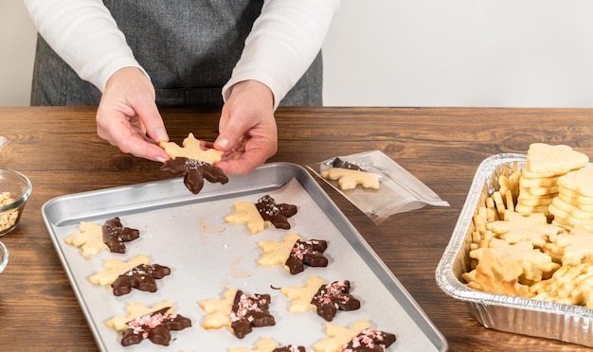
- i need the depth for the stack of cookies @ <546, 175>
- I'd estimate 42.9 inches.
- How much distance separates the camera from the clear plastic bag @ <388, 188>?
- Maybe 46.7 inches.
- Estimate the true distance between the stack of cookies @ <546, 175> and the clear plastic bag @ <388, 188>.
- My estimate is 6.6 inches.
